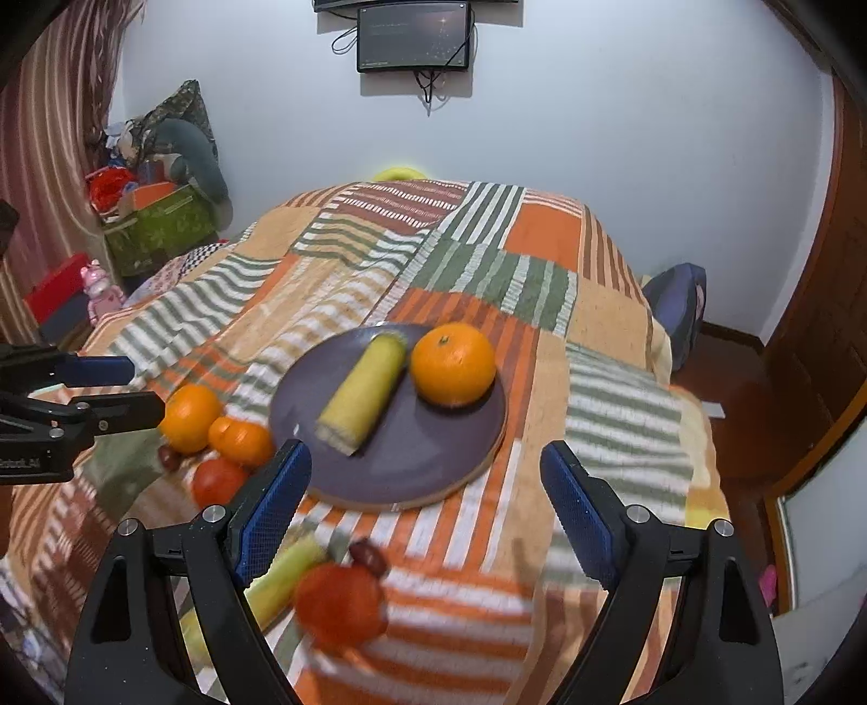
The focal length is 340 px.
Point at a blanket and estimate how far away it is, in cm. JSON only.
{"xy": [495, 606], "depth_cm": 15.7}
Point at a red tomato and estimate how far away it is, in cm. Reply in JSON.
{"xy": [218, 478], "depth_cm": 18.2}
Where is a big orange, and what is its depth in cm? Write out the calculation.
Location: (453, 365)
Opposite edges: (413, 379), (494, 352)
Span in the image = sqrt((494 - 413)^2 + (379 - 352)^2) = 85 px
Real span: about 6.5 cm
Distance = focal length * real span / span in the image = 340 * 6.5 / 85 = 26.0 cm
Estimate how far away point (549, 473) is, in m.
0.104
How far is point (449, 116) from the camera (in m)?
0.988
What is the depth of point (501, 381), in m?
0.271
